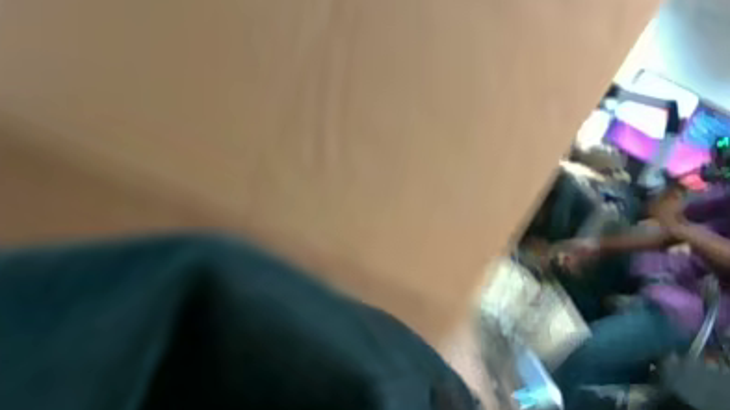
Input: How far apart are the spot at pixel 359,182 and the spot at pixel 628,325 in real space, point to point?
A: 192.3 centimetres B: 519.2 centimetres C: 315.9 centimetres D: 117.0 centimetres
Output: D
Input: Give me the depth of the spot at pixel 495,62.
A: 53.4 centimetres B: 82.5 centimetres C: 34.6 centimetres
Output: B
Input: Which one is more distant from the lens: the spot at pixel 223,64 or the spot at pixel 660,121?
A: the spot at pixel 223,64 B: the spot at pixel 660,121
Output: B
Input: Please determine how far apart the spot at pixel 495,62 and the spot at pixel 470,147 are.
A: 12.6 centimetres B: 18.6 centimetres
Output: A
